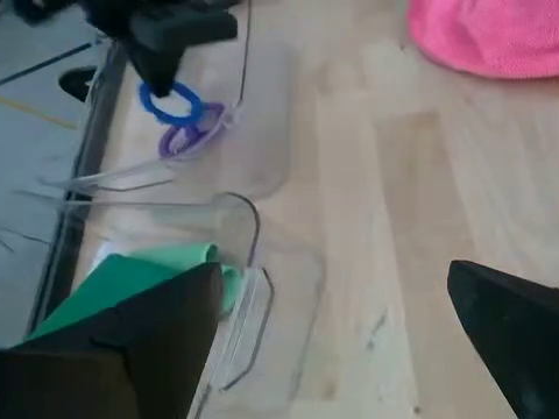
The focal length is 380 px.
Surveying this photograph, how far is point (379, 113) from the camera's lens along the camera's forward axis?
308mm

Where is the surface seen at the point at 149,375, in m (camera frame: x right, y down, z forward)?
(-0.023, 0.029, 0.066)

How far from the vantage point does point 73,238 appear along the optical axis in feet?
1.395

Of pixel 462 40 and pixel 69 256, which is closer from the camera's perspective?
pixel 462 40

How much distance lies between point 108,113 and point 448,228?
44.6 cm

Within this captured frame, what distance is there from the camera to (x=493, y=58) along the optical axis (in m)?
0.262

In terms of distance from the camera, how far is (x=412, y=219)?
26.1 cm

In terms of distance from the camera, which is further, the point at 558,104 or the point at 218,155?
the point at 218,155

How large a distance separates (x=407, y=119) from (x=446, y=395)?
0.642ft

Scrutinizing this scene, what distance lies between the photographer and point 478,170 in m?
0.254

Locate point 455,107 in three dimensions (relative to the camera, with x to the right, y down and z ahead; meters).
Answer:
(0.132, -0.076, 0.279)

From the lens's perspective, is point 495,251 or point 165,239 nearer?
point 495,251

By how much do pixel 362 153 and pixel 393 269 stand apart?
0.323ft

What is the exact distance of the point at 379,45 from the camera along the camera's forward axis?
13.13 inches

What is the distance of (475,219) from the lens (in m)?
0.242

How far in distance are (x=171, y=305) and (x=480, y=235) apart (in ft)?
0.724

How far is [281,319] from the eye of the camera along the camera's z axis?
0.911ft
